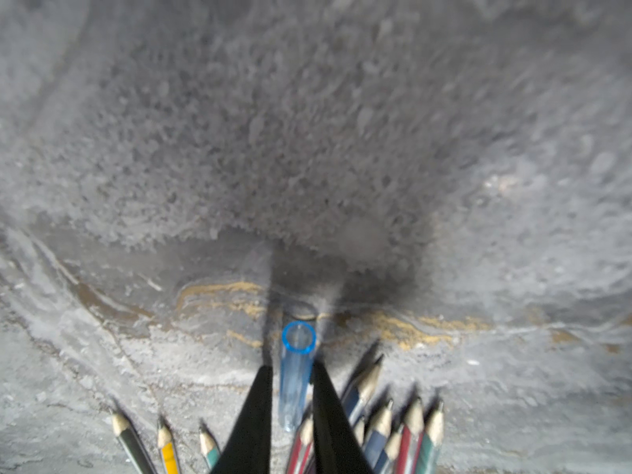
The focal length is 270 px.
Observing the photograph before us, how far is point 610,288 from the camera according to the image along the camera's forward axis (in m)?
0.072

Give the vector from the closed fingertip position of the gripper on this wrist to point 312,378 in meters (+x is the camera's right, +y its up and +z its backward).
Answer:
(0.005, 0.001, -0.001)

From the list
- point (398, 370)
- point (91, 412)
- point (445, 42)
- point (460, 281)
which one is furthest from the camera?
point (91, 412)

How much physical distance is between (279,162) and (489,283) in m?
0.062

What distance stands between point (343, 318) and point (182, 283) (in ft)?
0.173

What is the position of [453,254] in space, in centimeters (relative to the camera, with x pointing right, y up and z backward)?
(3.4, -0.4, -7.0)

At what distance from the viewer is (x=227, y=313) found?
0.088 meters

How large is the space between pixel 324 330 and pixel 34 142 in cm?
9.5

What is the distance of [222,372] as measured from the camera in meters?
0.105

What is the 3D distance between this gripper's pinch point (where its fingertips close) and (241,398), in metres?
0.034

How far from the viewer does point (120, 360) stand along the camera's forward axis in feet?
0.353

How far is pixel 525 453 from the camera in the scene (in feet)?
0.366

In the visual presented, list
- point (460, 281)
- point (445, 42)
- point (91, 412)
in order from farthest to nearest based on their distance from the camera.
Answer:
point (91, 412), point (460, 281), point (445, 42)

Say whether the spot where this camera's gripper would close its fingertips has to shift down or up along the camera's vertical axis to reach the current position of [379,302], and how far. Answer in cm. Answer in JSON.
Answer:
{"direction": "up", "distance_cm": 3.1}

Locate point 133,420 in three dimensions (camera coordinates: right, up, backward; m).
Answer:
(-0.095, -0.089, -0.133)

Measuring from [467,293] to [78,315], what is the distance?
0.444 feet

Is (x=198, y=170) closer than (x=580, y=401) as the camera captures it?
Yes

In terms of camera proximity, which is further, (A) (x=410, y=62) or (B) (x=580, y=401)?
(B) (x=580, y=401)

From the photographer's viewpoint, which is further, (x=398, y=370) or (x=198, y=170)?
(x=398, y=370)

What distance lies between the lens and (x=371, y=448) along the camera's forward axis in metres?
0.111

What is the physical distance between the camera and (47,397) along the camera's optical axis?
0.131 m

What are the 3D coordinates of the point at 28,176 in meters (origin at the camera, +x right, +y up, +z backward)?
(-0.081, 0.016, -0.068)

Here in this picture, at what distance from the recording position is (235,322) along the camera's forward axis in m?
0.090

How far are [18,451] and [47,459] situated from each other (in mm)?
22

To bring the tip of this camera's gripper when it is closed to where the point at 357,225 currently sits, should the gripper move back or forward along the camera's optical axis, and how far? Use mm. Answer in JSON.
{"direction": "back", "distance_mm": 28}

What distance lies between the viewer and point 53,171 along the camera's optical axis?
0.220ft
